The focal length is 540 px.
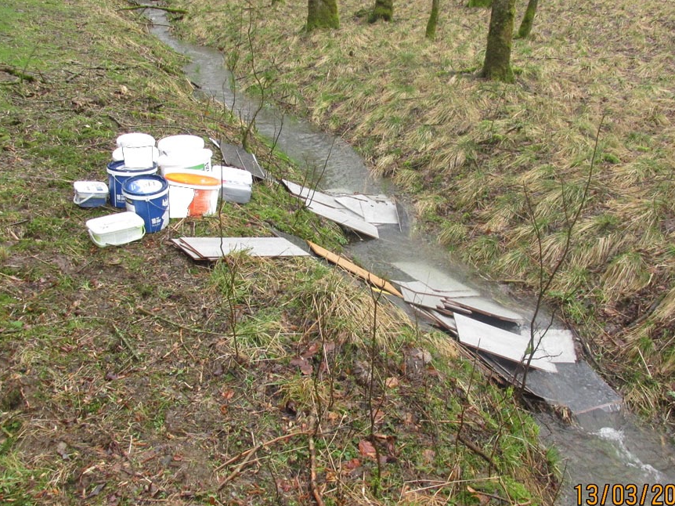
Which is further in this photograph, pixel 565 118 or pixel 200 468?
pixel 565 118

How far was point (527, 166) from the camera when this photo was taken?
698 cm

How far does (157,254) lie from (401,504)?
2525 mm

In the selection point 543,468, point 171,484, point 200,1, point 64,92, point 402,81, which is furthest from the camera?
point 200,1

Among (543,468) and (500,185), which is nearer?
(543,468)

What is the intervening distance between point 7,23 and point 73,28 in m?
1.18

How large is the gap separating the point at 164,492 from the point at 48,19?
11.2 metres

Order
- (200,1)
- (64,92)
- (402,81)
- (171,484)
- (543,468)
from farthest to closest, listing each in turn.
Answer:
(200,1) > (402,81) > (64,92) > (543,468) > (171,484)

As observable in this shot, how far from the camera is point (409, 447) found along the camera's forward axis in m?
2.98

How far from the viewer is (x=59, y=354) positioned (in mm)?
3027

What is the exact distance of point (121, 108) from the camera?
6647mm

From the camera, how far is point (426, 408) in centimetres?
332

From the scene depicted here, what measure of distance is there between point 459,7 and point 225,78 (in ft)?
21.2

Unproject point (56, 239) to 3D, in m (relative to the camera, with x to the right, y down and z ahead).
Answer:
(-2.06, -0.10, 3.93)

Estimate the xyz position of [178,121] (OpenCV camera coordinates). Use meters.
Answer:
(-2.02, -1.68, 6.88)

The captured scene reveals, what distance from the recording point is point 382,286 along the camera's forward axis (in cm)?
484

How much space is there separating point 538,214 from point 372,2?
1102 cm

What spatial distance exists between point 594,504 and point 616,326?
1974 millimetres

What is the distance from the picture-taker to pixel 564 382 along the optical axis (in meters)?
4.35

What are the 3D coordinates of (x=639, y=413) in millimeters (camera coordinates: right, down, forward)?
(2324, 1241, 4231)

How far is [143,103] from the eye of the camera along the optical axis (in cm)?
713

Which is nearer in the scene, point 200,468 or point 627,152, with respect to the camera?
point 200,468

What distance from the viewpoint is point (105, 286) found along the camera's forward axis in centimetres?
362
